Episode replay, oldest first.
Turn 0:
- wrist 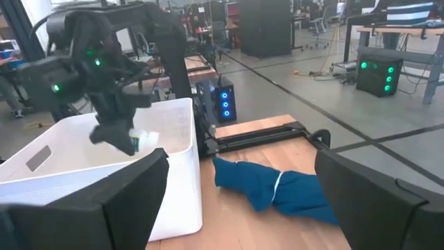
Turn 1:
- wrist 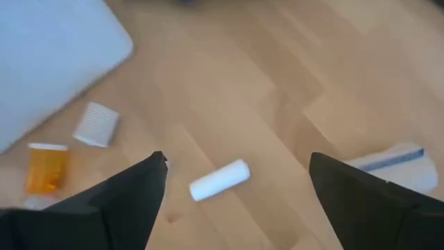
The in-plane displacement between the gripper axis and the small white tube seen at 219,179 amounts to 13 millimetres left and 111 millimetres down.
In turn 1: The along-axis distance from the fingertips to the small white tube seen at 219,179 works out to 145 millimetres.
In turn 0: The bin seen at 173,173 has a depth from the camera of 397 millimetres.
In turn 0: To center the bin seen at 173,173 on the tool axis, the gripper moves 95 millimetres left and 168 millimetres down.
